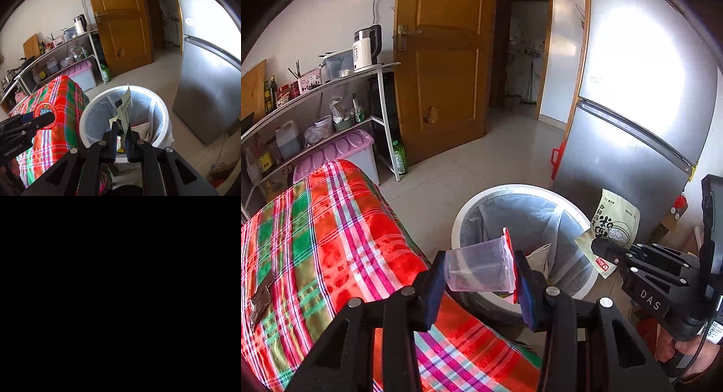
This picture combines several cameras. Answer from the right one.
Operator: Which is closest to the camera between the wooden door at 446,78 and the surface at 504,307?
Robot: the surface at 504,307
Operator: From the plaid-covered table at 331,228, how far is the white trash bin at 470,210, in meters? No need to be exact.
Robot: 0.22 meters
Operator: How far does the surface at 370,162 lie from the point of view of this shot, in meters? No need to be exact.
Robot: 0.90 meters
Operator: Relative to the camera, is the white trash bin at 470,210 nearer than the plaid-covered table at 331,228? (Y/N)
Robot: N
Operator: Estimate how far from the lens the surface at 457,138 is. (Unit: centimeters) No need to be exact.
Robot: 141 centimeters
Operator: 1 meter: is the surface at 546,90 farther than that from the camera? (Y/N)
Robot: Y
